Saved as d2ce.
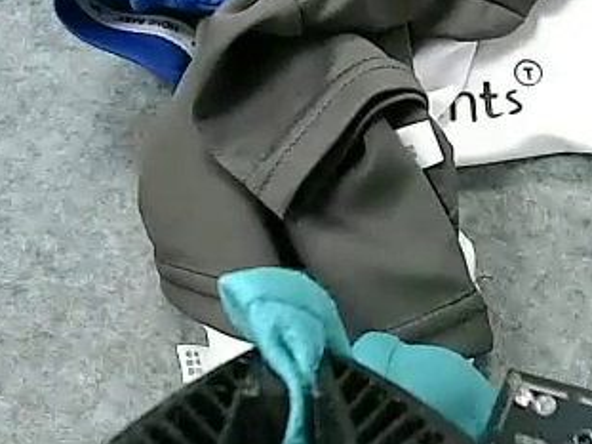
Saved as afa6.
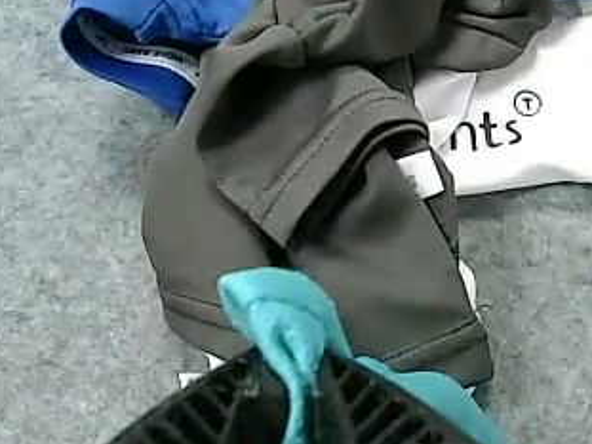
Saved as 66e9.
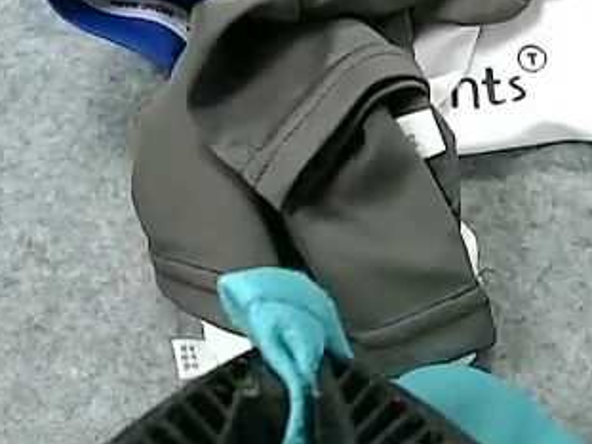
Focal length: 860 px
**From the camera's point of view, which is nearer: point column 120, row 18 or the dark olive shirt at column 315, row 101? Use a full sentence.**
The dark olive shirt at column 315, row 101 is closer to the camera.

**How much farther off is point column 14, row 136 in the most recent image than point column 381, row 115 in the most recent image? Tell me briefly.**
Roughly 0.105 meters.

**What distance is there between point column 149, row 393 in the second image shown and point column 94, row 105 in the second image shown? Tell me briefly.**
I get 0.147 meters.

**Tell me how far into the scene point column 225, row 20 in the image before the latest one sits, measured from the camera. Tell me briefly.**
That's 0.350 meters.

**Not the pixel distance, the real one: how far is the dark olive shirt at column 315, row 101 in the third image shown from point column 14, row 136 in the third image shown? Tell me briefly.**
Best guess: 0.160 meters.

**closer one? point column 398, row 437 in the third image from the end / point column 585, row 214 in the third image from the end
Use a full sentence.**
Point column 398, row 437 in the third image from the end is closer to the camera.

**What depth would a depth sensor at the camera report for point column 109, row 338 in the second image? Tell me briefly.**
It's about 0.338 meters away.

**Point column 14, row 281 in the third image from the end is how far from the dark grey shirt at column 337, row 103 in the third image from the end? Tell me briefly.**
Approximately 0.157 meters.

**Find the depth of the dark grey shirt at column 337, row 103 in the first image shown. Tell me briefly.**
Roughly 0.280 meters.

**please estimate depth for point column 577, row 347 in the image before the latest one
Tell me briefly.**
Roughly 0.305 meters from the viewpoint.

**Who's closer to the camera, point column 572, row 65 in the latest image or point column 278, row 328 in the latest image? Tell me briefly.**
Going with point column 278, row 328 in the latest image.

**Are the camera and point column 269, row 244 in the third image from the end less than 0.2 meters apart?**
no

